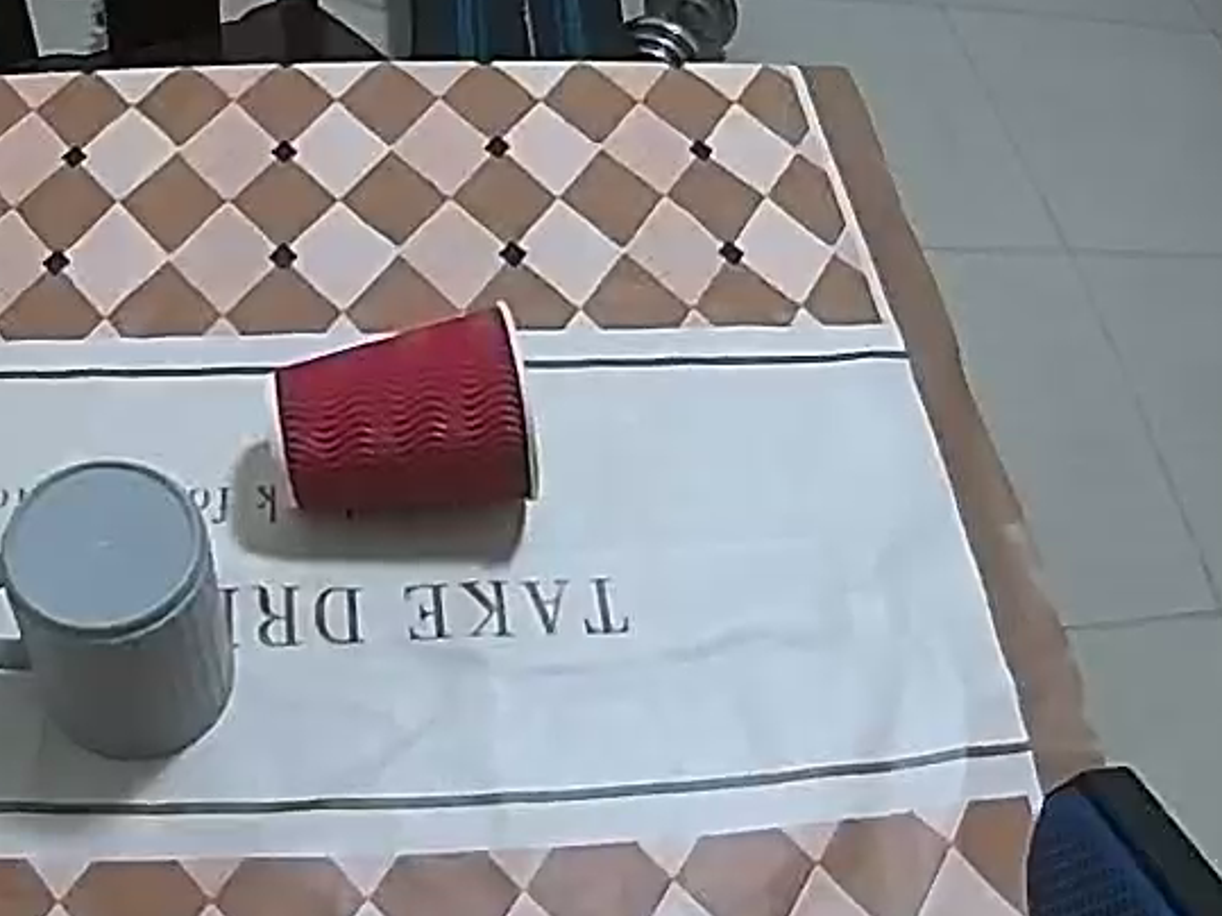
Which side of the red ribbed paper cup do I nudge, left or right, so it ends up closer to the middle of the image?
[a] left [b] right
a

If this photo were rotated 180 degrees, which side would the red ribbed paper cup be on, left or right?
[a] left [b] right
b

